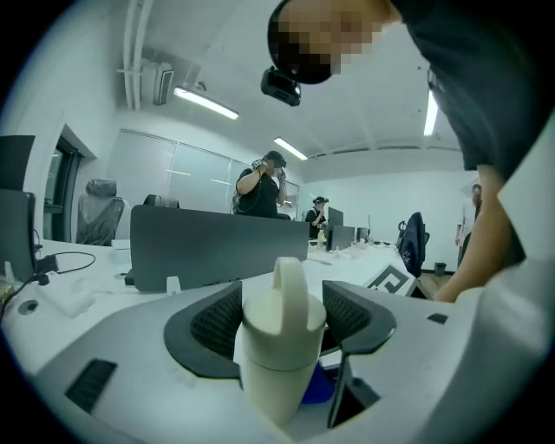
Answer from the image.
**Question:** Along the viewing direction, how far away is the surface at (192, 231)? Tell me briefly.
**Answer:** It's 0.34m away.

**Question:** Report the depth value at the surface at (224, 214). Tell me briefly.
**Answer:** 0.42m from the camera.

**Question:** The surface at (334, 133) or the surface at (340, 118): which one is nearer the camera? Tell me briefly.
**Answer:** Should be the surface at (340, 118).

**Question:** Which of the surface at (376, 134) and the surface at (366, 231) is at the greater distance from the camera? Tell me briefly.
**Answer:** The more distant is the surface at (376, 134).

